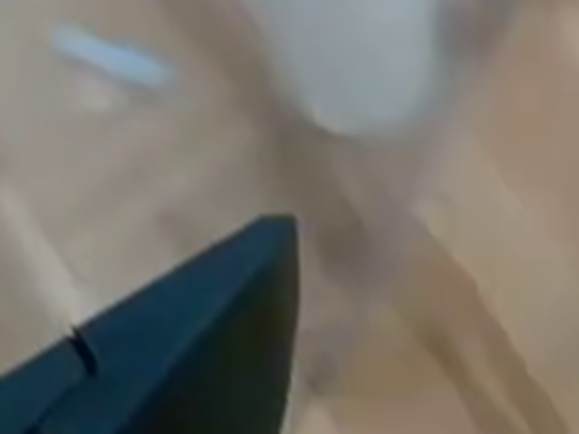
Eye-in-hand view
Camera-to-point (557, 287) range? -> 29.1 cm
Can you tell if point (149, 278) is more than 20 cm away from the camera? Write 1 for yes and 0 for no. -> 1
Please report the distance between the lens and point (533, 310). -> 29.1 cm
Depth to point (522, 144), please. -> 29.9 cm
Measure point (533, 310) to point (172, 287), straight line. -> 22.2 cm
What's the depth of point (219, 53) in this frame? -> 32.0 cm
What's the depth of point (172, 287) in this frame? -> 8.8 cm
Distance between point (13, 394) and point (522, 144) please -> 25.0 cm
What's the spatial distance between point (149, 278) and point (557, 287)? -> 12.7 cm
